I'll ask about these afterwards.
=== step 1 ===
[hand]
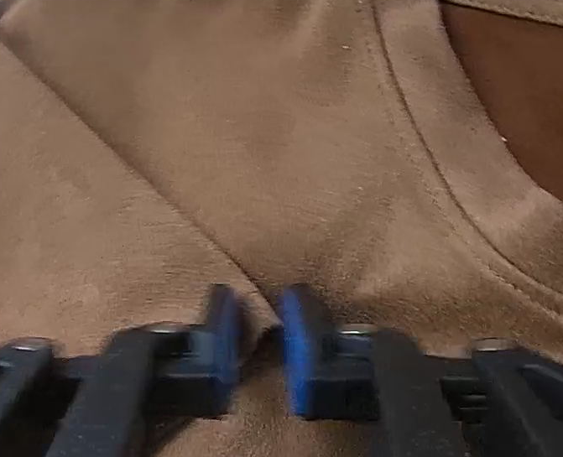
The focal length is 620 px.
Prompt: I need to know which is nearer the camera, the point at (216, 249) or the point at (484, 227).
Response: The point at (484, 227), by the look of it.

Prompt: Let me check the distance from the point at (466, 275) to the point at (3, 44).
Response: The distance is about 20.6 cm.

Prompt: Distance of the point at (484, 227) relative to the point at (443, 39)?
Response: Approximately 6.1 cm.

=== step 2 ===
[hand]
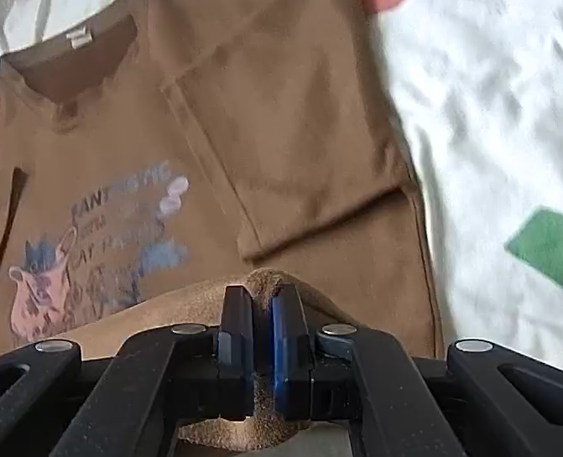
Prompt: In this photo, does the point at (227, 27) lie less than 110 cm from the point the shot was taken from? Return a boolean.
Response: true

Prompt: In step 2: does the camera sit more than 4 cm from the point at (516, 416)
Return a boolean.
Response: true

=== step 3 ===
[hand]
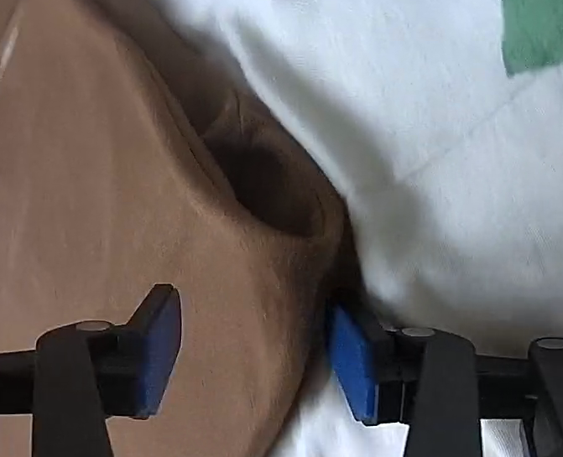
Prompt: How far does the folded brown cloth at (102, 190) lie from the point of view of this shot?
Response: Estimated at 25.9 cm.

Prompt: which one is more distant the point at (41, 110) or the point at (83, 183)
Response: the point at (41, 110)

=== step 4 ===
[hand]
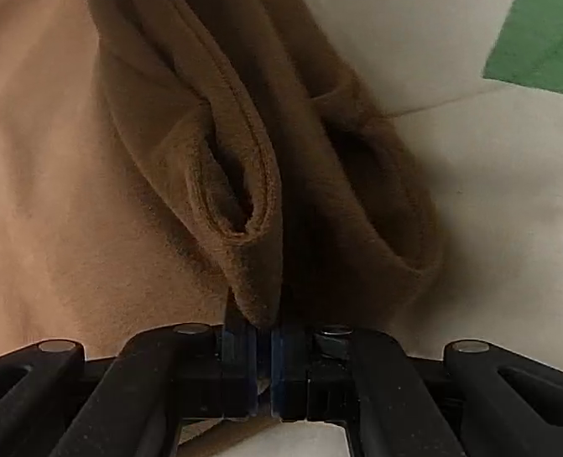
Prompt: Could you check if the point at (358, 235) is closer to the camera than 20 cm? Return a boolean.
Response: true

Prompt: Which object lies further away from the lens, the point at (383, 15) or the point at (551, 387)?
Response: The point at (383, 15) sits farther back.

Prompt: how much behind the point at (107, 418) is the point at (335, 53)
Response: 12.5 cm farther.

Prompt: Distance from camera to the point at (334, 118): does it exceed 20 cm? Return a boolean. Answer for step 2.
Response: true

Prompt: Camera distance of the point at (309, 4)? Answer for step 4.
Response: I'd estimate 20.4 cm.

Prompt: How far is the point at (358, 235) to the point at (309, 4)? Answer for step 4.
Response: Estimated: 9.8 cm.

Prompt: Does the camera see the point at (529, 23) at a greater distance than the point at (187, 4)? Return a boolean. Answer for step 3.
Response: false

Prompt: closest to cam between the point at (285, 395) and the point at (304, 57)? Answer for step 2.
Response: The point at (285, 395) is closest.

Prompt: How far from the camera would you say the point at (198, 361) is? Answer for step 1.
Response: I'd say 9.8 cm.

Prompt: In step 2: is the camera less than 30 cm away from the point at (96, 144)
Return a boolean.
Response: false

